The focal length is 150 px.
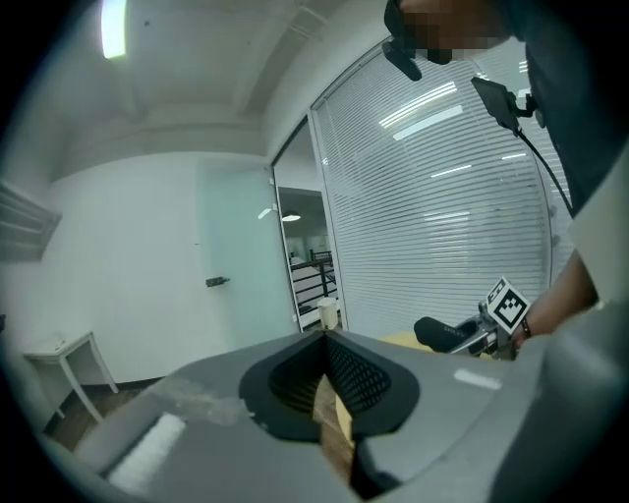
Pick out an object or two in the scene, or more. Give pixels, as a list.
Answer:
- case (440,335)

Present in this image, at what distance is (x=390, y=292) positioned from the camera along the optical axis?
747 mm

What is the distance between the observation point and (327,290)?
2.380m

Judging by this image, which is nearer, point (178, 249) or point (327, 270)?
point (178, 249)

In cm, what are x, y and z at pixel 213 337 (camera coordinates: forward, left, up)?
(121.6, 105.0, -86.6)

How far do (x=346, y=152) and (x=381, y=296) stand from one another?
89.7 cm

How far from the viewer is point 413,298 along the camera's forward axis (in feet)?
2.140

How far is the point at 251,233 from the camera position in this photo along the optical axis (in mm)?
1519

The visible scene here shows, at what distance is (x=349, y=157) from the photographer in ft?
2.647

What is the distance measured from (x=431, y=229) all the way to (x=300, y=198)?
217.8 centimetres

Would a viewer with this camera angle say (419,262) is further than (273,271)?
No

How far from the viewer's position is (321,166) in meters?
0.972

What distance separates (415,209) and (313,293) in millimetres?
1911

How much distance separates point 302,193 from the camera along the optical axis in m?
2.232

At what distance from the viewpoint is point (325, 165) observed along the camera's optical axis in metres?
0.954

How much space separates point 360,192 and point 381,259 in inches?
15.93

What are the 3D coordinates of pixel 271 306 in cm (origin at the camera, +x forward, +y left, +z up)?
(159.7, 51.0, -60.6)
